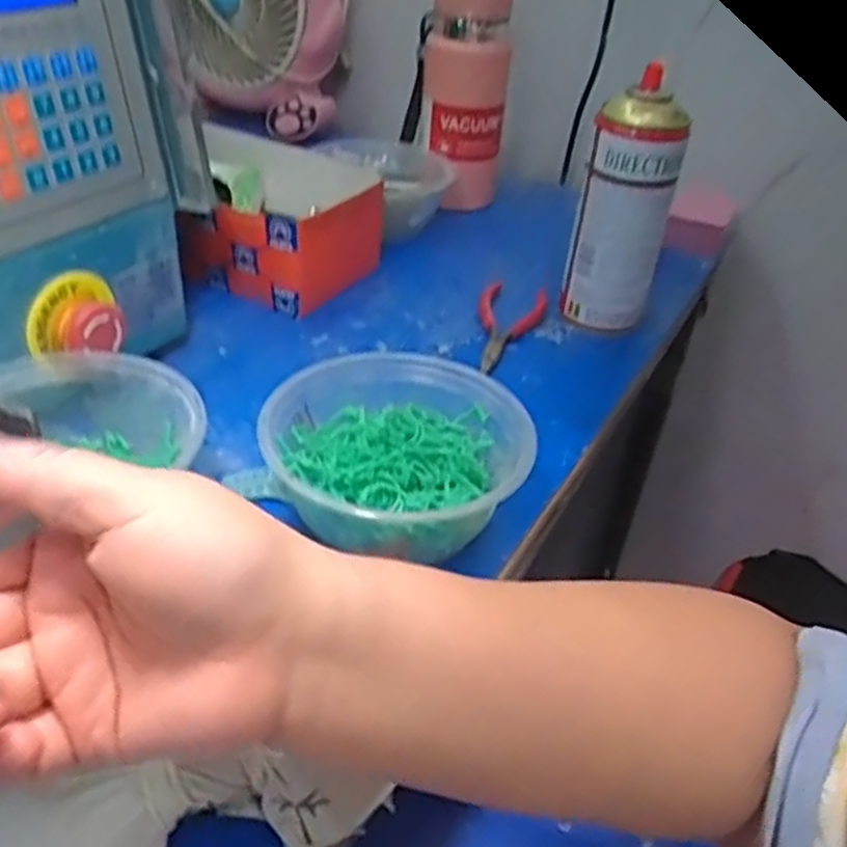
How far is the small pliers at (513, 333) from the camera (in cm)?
61.5
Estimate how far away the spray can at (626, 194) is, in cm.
58.0
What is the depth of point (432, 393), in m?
0.399
